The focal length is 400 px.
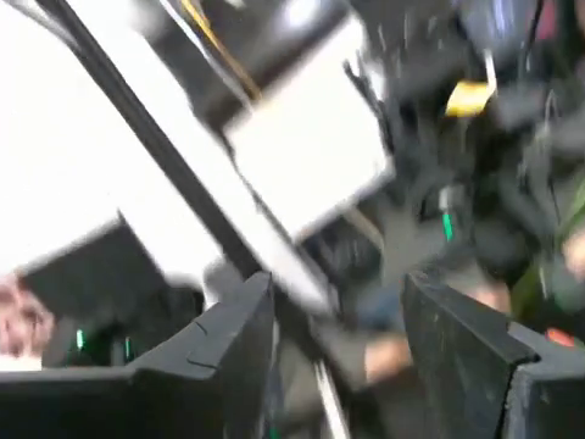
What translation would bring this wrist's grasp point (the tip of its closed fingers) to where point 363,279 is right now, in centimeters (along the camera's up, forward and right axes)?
(-55.3, 360.9, 66.4)

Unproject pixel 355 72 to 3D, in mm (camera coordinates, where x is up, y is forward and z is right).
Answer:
(1244, 3316, 534)

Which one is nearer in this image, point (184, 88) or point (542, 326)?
point (542, 326)

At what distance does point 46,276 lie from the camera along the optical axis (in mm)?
2162

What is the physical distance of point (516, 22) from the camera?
920 mm

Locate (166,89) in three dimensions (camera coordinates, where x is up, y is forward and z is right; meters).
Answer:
(1.185, 3.638, -1.147)

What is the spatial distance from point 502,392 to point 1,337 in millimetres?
2491

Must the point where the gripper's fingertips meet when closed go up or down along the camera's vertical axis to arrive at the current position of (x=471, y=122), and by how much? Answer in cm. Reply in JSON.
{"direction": "up", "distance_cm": 11.5}

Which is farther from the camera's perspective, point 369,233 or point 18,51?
point 369,233

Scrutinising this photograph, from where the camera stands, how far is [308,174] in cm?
327.7

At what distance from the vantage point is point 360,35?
3.233 m

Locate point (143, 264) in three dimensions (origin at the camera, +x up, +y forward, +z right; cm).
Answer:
(-28.2, 253.5, -94.2)

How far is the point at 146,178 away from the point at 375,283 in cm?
220.0

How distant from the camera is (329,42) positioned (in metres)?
3.283

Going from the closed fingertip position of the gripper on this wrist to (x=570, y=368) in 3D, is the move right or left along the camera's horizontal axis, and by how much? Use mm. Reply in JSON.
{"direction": "right", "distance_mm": 26}

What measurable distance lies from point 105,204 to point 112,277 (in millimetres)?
529

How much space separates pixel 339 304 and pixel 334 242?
22.63 inches

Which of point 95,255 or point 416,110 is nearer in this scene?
point 416,110

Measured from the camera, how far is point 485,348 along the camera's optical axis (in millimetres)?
65

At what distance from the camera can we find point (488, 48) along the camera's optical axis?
116.1 cm

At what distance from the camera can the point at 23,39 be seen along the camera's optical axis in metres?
2.649

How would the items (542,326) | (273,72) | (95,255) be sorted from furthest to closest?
(273,72)
(95,255)
(542,326)

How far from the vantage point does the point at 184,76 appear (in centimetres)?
364.4

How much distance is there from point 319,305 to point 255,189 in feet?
3.801

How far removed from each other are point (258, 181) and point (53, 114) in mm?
1536

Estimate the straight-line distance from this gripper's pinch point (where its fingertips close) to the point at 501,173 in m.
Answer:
0.360

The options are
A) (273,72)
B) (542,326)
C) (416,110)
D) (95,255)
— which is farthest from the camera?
(273,72)
